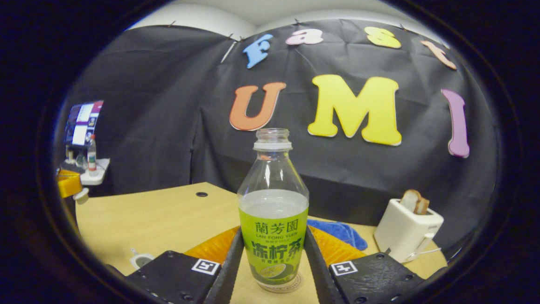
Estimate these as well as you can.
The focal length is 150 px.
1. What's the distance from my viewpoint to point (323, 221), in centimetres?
47
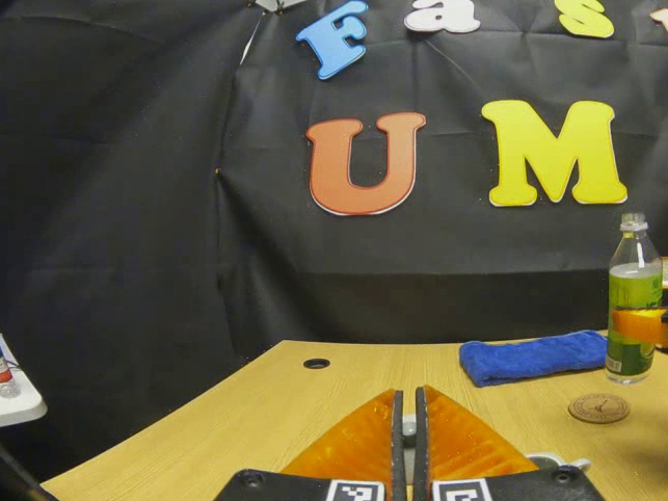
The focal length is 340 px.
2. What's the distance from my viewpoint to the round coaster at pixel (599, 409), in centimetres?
28
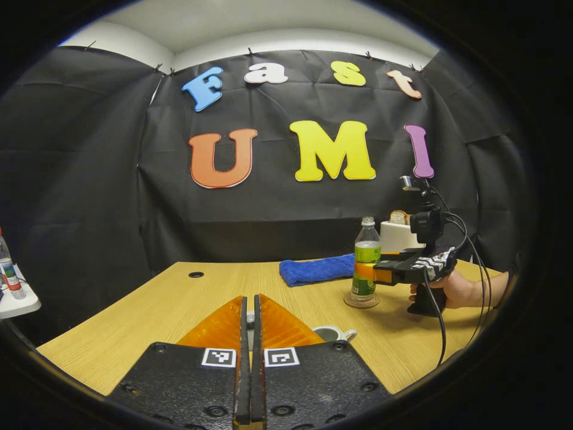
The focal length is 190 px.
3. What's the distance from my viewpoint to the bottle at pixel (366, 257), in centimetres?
37
